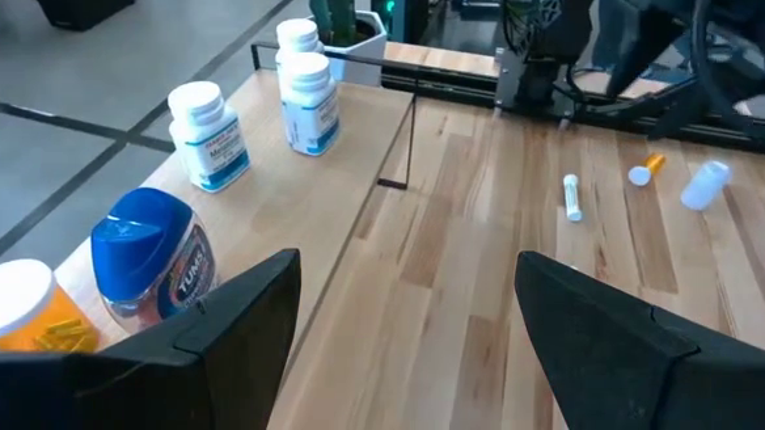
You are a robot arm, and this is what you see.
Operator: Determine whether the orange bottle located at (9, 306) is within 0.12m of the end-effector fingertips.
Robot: No.
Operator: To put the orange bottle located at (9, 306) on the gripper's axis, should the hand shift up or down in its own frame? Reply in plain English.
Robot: In the gripper's frame, pointing straight at the orange bottle located at (9, 306) requires the gripper to move down.
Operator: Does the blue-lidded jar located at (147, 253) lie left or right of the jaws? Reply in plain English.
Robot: The blue-lidded jar located at (147, 253) is positioned to the gripper's left.
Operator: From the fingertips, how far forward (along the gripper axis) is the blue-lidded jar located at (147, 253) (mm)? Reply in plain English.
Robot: Along the tool axis, the blue-lidded jar located at (147, 253) sits beyond the tool tip by 104mm.
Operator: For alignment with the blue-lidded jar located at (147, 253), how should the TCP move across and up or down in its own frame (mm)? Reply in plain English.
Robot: Aligning the claw with the blue-lidded jar located at (147, 253) in the gripper's frame takes 134mm left and 50mm down.
